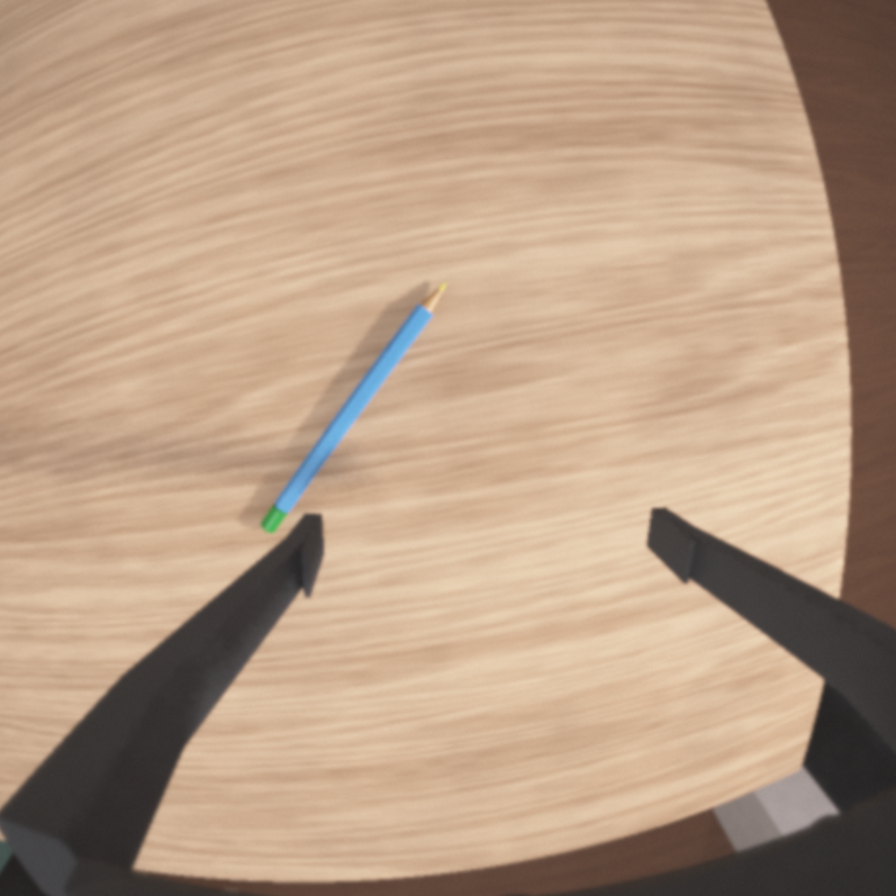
Q1. What's the approach-axis offset to the pencil from the fingertips? Answer in meters.
A1. 0.048

Q2. What's the approach-axis offset to the spot at pixel (30, 757) from the fingertips? Answer in meters.
A2. 0.052

Q3. What's the approach-axis offset to the spot at pixel (758, 465) from the fingertips? Answer in meters.
A3. 0.052

Q4. What's the approach-axis offset to the spot at pixel (500, 632) from the fingertips? Answer in meters.
A4. 0.052

